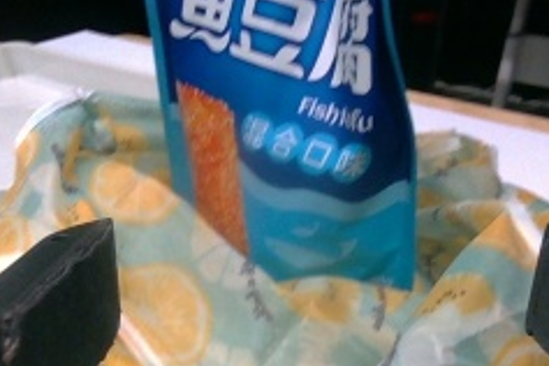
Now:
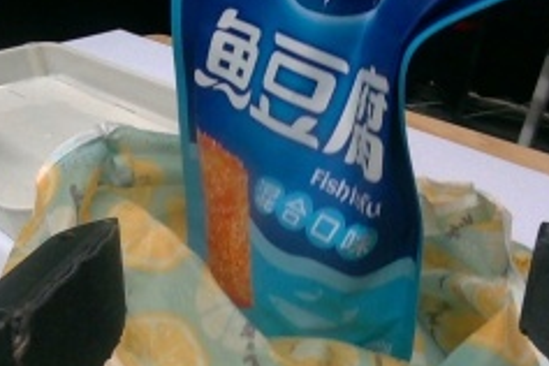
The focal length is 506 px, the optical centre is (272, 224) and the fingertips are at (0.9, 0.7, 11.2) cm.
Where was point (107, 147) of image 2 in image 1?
[86, 111]
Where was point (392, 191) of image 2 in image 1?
[382, 103]
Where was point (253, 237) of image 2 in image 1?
[244, 179]
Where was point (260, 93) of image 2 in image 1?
[240, 30]
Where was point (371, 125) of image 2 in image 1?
[355, 36]
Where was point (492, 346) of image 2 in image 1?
[496, 245]
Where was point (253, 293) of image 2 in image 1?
[248, 239]
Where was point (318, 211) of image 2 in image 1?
[309, 139]
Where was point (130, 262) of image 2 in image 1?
[120, 217]
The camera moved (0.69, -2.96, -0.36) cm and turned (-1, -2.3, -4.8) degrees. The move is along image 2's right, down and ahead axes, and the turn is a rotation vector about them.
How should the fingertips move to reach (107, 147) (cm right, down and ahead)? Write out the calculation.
Same point in image 1: (86, 111)
Lens distortion: small
Without the rotation = (86, 111) rotated by (1, 2.3, 4.8) degrees = (118, 89)
Parallax in y = 89 − 147 = -58 px
Pixels from centre = 89 − 224 = -135 px
Depth = (focal length × move down − pixels from centre × move ahead) / parallax = (506 × (-2.96) − (-135) × (-0.36)) / (-58) = (-1497.76 − 48.6) / (-58) = -1546.36 / (-58) = 26.7 cm
Right of the camera = (x − centre x) × depth / focal length = (107 − 272) × 26.7 / 506 = -8.7 cm
Down from the camera = (y − centre y) × depth / focal length = (147 − 224) × 26.7 / 506 = -4.1 cm
Offset = (right, down, depth) − fingertips = (-8.7, -4.1, 26.7) − (0.9, 0.7, 11.2) = (-9.6, -4.8, 15.5) cm
Between the fingers? no
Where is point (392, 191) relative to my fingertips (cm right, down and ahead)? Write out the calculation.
Same point in image 1: (382, 103)
Lens distortion: small
Without the rotation = (382, 103) rotated by (1, 2.3, 4.8) degrees = (414, 103)
Parallax in y = 103 − 191 = -88 px
Pixels from centre = 103 − 224 = -121 px
Depth = (focal length × move down − pixels from centre × move ahead) / parallax = (506 × (-2.96) − (-121) × (-0.36)) / (-88) = (-1497.76 − 43.56) / (-88) = -1541.32 / (-88) = 17.5 cm
Right of the camera = (x − centre x) × depth / focal length = (392 − 272) × 17.5 / 506 = 4.2 cm
Down from the camera = (y − centre y) × depth / focal length = (191 − 224) × 17.5 / 506 = -1.1 cm
Offset = (right, down, depth) − fingertips = (4.2, -1.1, 17.5) − (0.9, 0.7, 11.2) = (3.3, -1.8, 6.3) cm
Between the fingers? no
